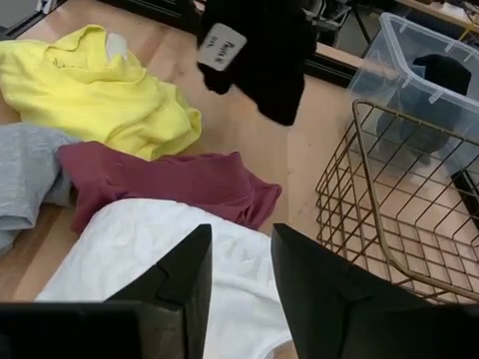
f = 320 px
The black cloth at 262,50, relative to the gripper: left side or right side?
right
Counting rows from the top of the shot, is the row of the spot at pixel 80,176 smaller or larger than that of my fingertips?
smaller
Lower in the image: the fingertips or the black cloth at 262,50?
the fingertips
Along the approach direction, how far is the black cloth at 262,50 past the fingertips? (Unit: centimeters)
22.6 cm
